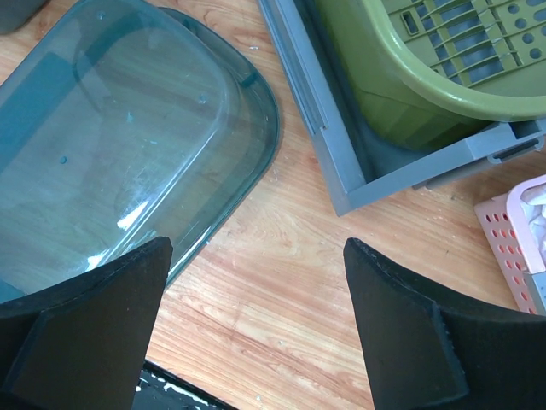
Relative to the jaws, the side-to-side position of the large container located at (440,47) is 17 centimetres right.
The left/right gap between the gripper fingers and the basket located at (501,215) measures 19 centimetres right.
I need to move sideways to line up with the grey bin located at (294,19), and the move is 3 centimetres right.
